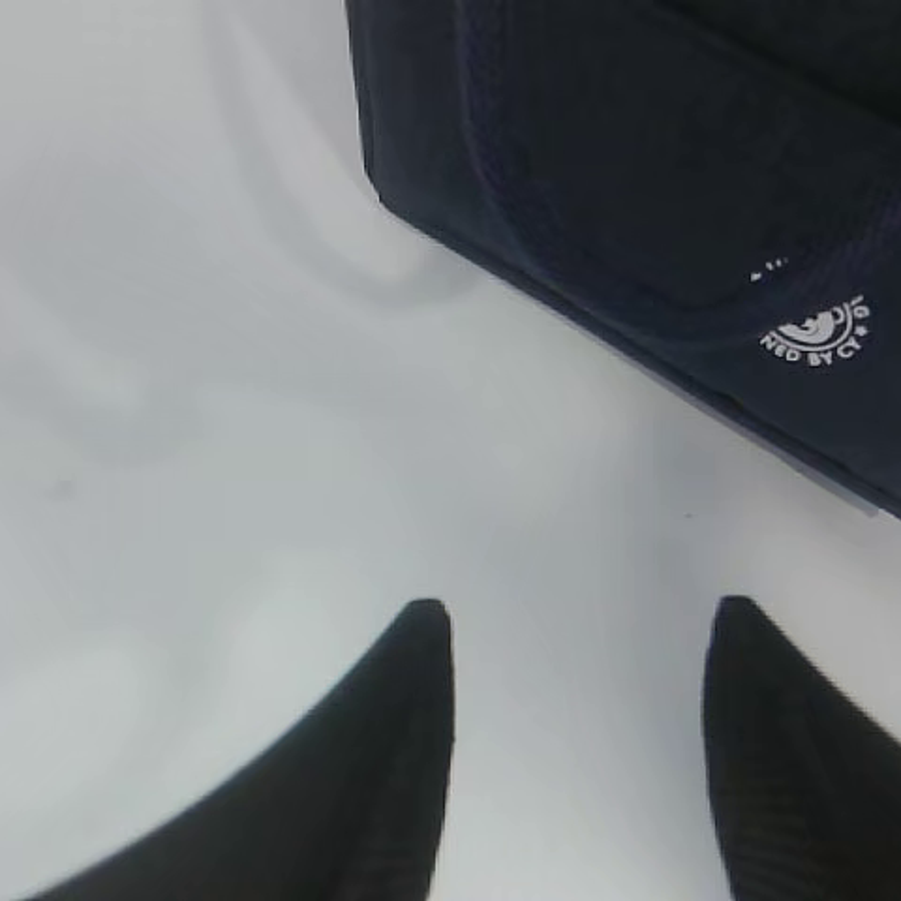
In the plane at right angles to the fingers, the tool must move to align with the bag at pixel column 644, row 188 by 1.8 centimetres to the right and 4.6 centimetres up.
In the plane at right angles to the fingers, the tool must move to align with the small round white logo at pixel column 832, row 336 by 6.6 centimetres to the right and 1.0 centimetres up.
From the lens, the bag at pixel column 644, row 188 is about 24.1 centimetres away.
